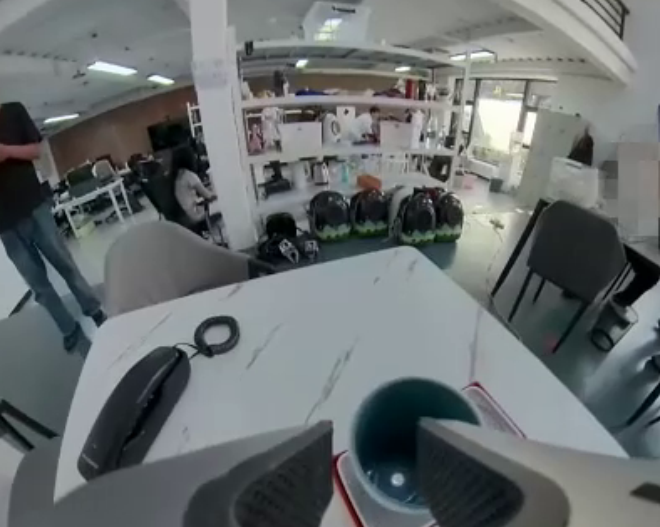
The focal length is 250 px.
Query: Please report the distance between the lens and the spot at pixel (528,143). Give it in meters. Tell me briefly.
Result: Maybe 3.89 metres.
Query: Is the spot at pixel (267,96) farther from the camera than the spot at pixel (508,109)?
Result: no
Query: Please verify whether the lens is less than 0.7 metres from the spot at pixel (463,350).
Result: yes
Query: I'm trying to figure out if the spot at pixel (263,218) or the spot at pixel (389,260) is closer to the camera. Which? Tell me briefly.
Result: Should be the spot at pixel (389,260).
Query: Could you estimate how far the spot at pixel (386,220) is from the camera? Give it in meters. Tell me briefly.
Result: I'd estimate 2.22 metres.
